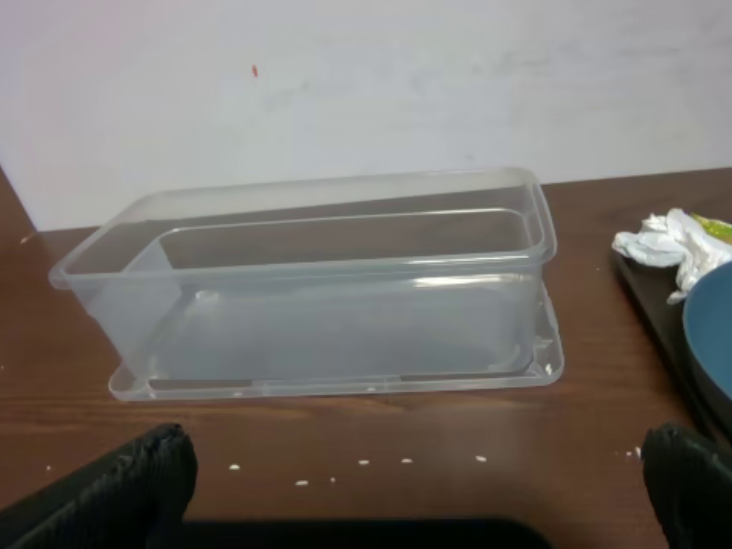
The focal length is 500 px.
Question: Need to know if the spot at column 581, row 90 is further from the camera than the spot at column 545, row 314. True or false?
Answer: true

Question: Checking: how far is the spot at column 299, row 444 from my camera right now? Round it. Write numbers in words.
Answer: thirty-one centimetres

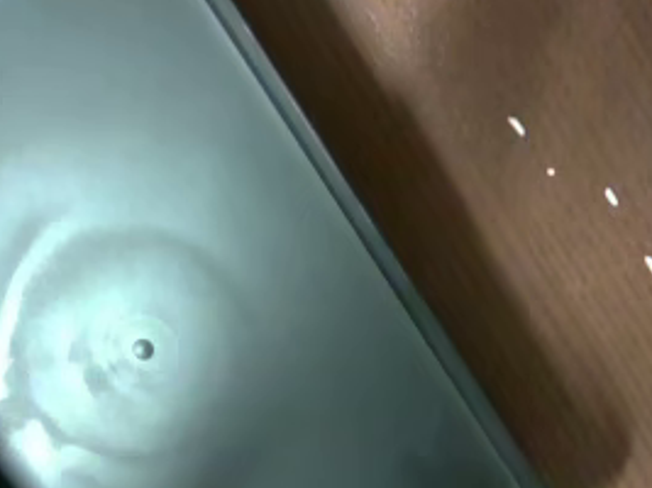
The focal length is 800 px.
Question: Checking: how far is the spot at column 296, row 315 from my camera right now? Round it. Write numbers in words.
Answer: twenty-six centimetres

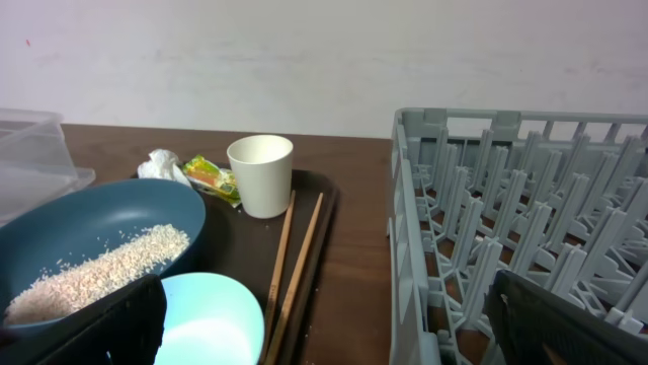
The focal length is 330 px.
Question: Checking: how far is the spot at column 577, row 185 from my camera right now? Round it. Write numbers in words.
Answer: twenty-nine centimetres

